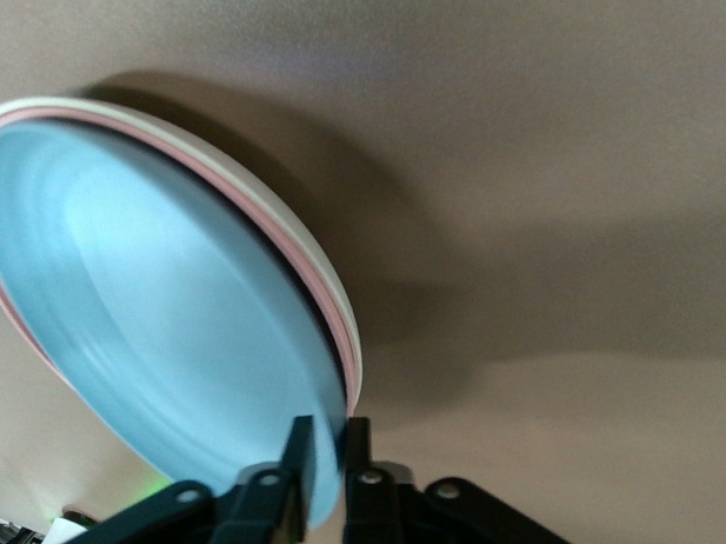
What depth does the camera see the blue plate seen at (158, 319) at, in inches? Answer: 8.2 inches
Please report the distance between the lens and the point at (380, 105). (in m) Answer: 0.141 meters
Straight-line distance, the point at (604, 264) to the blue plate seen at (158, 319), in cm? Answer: 18.4 centimeters
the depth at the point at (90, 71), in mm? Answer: 170 millimeters
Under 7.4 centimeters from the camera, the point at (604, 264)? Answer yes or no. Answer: no
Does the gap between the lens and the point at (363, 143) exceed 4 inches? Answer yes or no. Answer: yes
